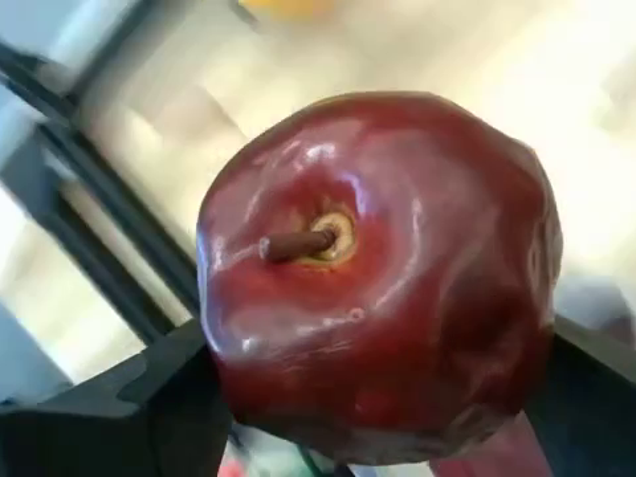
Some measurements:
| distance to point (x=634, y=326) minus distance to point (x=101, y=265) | -0.082 metres |
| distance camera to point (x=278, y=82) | 0.304 metres |
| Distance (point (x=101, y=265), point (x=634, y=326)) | 0.400 metres |
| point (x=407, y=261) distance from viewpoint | 0.062 metres |
